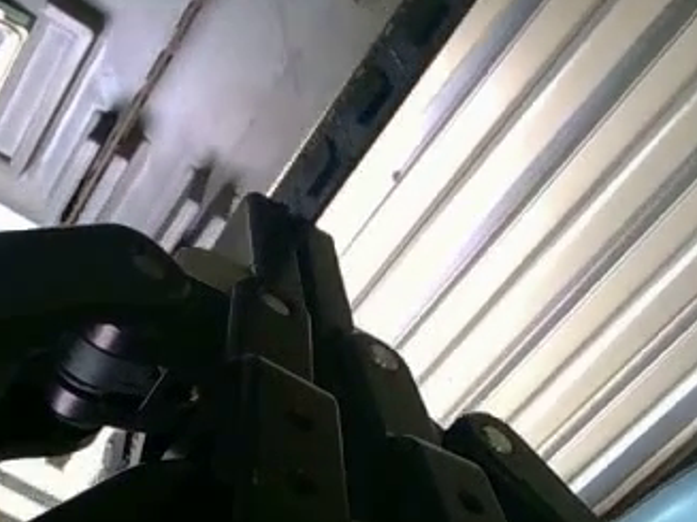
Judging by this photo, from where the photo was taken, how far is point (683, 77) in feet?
0.91

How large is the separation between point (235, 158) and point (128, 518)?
0.674ft

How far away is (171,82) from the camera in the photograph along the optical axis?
262 millimetres

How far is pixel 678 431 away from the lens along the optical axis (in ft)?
1.11

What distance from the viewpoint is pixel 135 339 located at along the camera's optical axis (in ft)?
0.34

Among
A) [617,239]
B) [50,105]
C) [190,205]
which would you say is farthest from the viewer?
[617,239]

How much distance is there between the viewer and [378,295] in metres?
0.31

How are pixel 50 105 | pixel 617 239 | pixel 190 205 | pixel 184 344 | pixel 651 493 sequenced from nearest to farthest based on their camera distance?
1. pixel 184 344
2. pixel 50 105
3. pixel 190 205
4. pixel 617 239
5. pixel 651 493

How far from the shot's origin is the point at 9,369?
9.1 cm

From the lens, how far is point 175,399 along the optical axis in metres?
0.11

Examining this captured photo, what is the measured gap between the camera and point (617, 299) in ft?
1.02

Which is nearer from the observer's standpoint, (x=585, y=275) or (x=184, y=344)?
(x=184, y=344)

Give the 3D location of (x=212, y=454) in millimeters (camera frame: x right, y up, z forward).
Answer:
(-14, -20, 86)

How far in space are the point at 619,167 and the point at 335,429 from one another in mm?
222

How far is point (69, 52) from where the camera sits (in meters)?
0.25

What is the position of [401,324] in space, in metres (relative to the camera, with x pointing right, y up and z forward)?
(0.019, -0.024, 0.313)

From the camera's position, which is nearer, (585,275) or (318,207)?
(318,207)

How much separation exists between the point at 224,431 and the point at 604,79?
0.733ft

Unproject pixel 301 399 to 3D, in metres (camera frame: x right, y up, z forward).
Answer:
(-0.005, -0.016, 0.094)

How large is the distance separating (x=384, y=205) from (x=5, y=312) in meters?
0.21

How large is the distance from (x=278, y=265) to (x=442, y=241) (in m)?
0.17

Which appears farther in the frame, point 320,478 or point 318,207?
point 318,207

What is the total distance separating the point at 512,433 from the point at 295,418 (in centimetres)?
3.9
